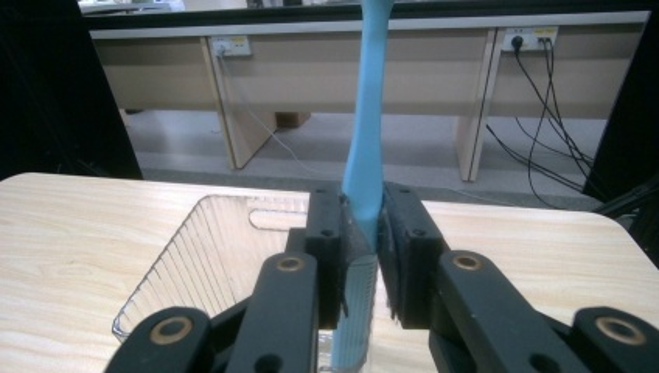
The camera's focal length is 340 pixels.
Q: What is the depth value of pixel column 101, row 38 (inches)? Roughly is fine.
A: 60in.
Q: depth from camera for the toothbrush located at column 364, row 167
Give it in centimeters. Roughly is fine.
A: 9cm.
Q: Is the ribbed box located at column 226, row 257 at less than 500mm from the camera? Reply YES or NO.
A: YES.
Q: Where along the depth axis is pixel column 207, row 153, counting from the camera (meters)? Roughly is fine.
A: 2.01m.
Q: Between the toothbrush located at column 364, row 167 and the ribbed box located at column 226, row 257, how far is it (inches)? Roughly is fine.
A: 6in.
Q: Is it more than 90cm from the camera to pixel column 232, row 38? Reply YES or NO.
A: YES.
